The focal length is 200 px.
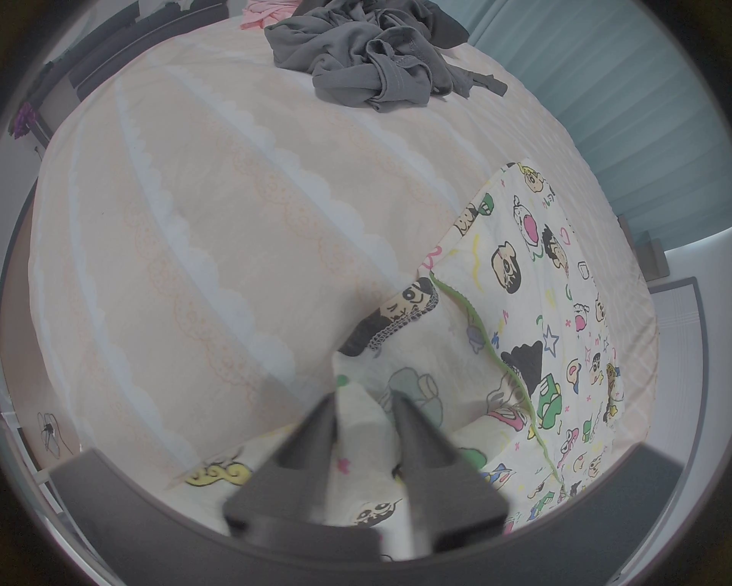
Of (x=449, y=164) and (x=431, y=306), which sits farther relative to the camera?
(x=449, y=164)

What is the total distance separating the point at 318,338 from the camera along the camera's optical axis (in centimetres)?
9.1

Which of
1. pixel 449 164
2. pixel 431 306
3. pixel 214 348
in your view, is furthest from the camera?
pixel 449 164

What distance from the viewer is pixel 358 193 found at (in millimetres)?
111

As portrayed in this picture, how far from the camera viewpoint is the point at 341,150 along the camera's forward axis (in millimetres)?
114

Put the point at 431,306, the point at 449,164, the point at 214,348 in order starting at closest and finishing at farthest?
the point at 214,348
the point at 431,306
the point at 449,164

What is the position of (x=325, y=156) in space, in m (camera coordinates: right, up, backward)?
(-0.026, 0.088, -0.110)

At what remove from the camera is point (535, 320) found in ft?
0.416

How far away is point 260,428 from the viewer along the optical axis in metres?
0.074

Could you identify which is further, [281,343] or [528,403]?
[528,403]

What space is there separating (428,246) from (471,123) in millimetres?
195

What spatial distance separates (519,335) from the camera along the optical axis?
0.118 meters

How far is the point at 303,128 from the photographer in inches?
4.35

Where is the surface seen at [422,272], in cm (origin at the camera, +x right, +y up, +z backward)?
(3.3, 1.2, -11.0)

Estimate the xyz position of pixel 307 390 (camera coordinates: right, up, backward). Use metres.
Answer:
(-0.027, -0.045, -0.084)

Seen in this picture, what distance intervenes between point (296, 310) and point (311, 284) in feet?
0.048

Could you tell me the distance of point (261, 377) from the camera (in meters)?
0.080

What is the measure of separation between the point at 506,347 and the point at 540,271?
0.090 meters

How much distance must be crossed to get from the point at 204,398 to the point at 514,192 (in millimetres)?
282

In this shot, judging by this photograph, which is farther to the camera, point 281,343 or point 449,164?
point 449,164

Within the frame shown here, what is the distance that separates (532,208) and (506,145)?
10.4 centimetres

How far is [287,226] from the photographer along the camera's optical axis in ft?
0.318

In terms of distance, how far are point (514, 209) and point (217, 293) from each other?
0.758 feet
